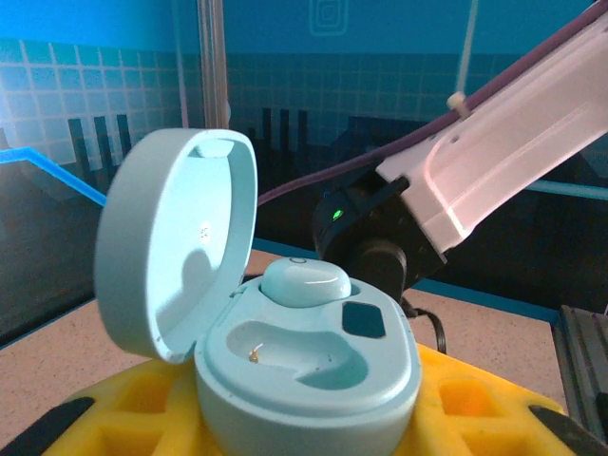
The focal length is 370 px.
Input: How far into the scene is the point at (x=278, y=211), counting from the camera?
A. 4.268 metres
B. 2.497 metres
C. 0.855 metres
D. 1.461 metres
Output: C.
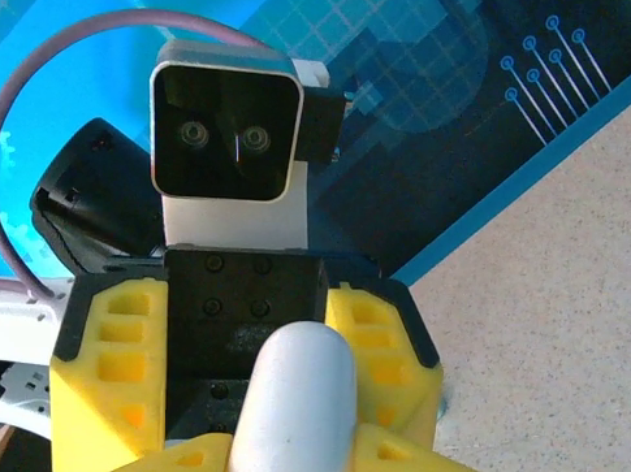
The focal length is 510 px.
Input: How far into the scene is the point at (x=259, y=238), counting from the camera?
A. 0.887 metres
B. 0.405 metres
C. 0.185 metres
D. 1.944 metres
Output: C.
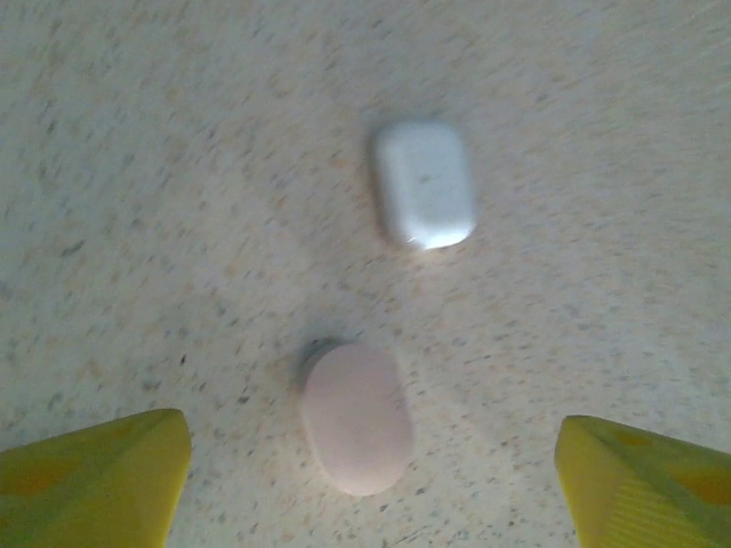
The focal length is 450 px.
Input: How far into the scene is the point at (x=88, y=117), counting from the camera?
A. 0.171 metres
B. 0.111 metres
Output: A.
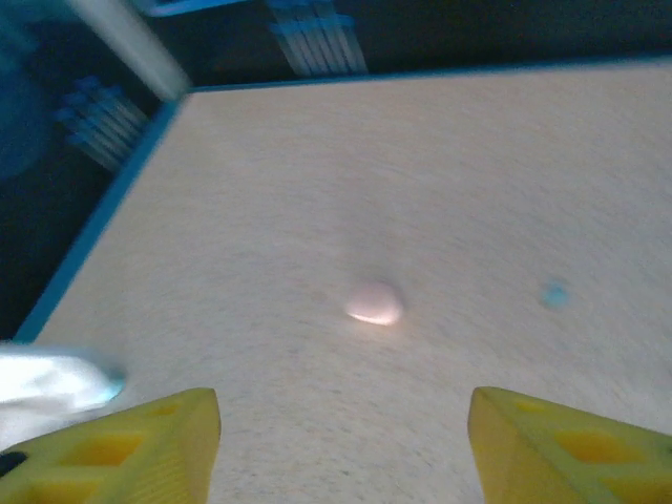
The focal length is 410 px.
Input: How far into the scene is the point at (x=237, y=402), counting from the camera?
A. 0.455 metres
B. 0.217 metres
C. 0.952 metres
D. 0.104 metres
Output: A.
